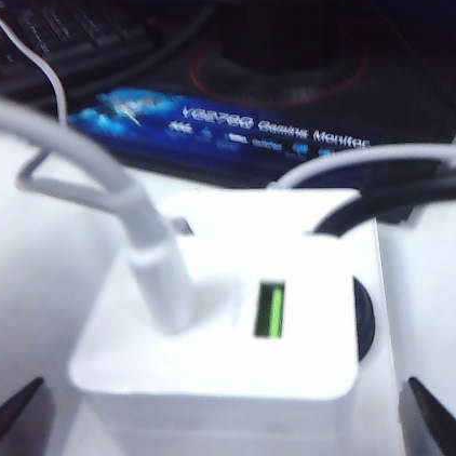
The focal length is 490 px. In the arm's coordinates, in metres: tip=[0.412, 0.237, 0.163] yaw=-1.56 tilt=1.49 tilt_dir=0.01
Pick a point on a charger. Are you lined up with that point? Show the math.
Charger: pixel (229, 332)
Spot straight below the gripper: (227, 386)
Offset right in the picture ≈ 0.005 m
Offset up in the picture ≈ -0.006 m, ignoring height (the point only appears above the landing spot because of the viewpoint)
Picture right, in the arm's axes = (cos(yaw), sin(yaw)) = (cos(-1.56), sin(-1.56)) = (0.011, -1.000)
Picture up, in the arm's axes = (-sin(yaw), cos(yaw)) = (1.000, 0.011)
Move = offset right * picture right + offset up * picture up = 0.005 * (0.011, -1.000) + (-0.006) * (1.000, 0.011) = (-0.006, -0.005) m
Target = tip + move = (0.412, 0.237) + (-0.006, -0.005) = (0.406, 0.232) m
Distance to move = sqrt((-0.006)^2 + (-0.005)^2) = 0.008 m
Lined up (within 0.02 m)? 0.008 < 0.02, so yes
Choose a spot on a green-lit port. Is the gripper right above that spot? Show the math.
Green-lit port: pixel (269, 309)
Spot straight below the gripper: (227, 386)
Offset right in the picture ≈ 0.011 m
Offset up in the picture ≈ -0.002 m
Picture right, in the arm's axes = (cos(yaw), sin(yaw)) = (cos(-1.56), sin(-1.56)) = (0.011, -1.000)
Picture up, in the arm's axes = (-sin(yaw), cos(yaw)) = (1.000, 0.011)
Move = offset right * picture right + offset up * picture up = 0.011 * (0.011, -1.000) + (-0.002) * (1.000, 0.011) = (-0.002, -0.011) m
Target = tip + move = (0.412, 0.237) + (-0.002, -0.011) = (0.410, 0.226) m
Distance to move = sqrt((-0.002)^2 + (-0.011)^2) = 0.011 m
Lined up (within 0.02 m)? 0.011 < 0.02, so yes
